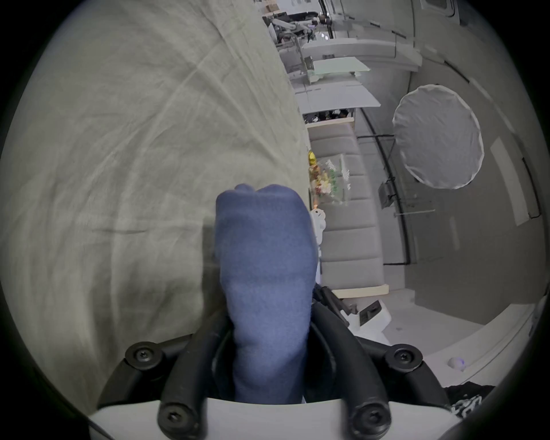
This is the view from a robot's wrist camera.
What's the camera depth reading for the surface at (405, 268) (cm)? approx. 470 cm
Tell me which of the surface at (373, 167) and the surface at (194, 151) sits nearer to the lens. the surface at (194, 151)
what depth is the surface at (385, 150) at
In cm, please. approx. 609 cm
Which is farther away in this picture, the surface at (308, 155) or the surface at (393, 194)? the surface at (393, 194)
How far off is the surface at (352, 222) from whoever took this picture (cm)? approx. 82 cm
Next, the distance between the surface at (373, 167) and the surface at (352, 222). In cm, please. approx. 723 cm
